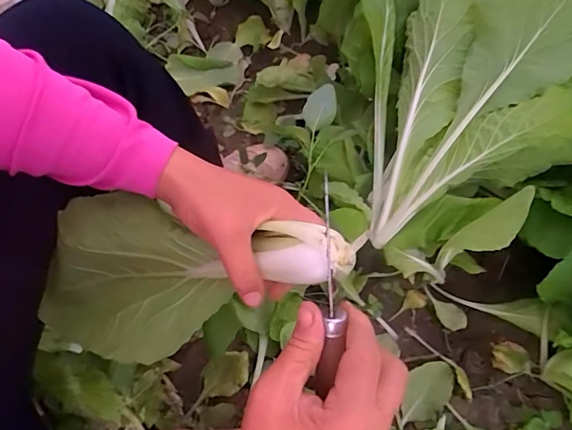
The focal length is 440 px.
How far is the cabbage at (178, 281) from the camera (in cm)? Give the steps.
Endpoints: (58, 233), (327, 278)
Actual size ≈ 20.6 cm
Size in pixels = sqrt((327 - 58)^2 + (278 - 233)^2) = 273 px
Depth = focal length * actual size / size in pixels = 440 * 20.6 / 273 = 33.2 cm
